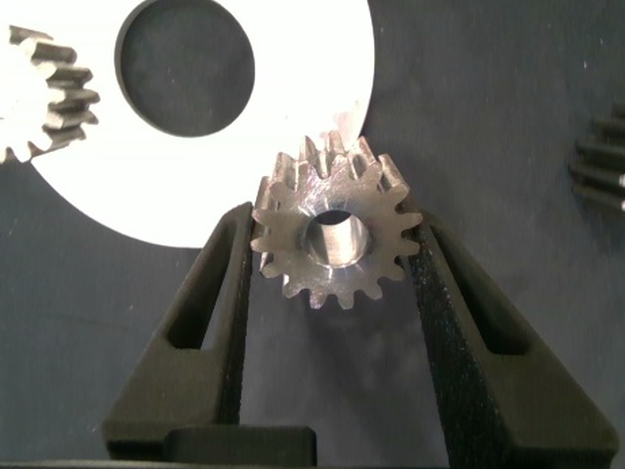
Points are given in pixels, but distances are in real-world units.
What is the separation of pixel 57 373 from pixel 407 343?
0.540ft

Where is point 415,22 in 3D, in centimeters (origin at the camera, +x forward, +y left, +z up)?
(16.5, -3.8, 7.9)

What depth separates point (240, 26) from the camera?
158 mm

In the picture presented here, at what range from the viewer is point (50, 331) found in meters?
0.191

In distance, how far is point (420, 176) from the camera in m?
0.185

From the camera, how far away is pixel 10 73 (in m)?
0.125

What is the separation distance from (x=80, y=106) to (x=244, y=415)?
6.21 inches

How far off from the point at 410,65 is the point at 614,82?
0.277 feet

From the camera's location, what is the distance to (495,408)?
6.9 cm

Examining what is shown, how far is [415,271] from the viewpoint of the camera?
119mm

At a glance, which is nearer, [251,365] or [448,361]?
[448,361]

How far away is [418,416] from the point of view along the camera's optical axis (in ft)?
0.742

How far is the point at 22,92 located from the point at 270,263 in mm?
93

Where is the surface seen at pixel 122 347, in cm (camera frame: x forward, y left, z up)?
(19.7, 8.7, -5.2)

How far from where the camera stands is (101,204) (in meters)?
0.170

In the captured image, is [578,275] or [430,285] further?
[578,275]

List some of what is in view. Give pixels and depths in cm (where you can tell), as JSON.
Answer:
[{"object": "smaller gear", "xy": [334, 237]}, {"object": "white disc", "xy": [307, 125], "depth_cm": 16.7}]

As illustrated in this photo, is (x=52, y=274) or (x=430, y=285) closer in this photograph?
(x=430, y=285)
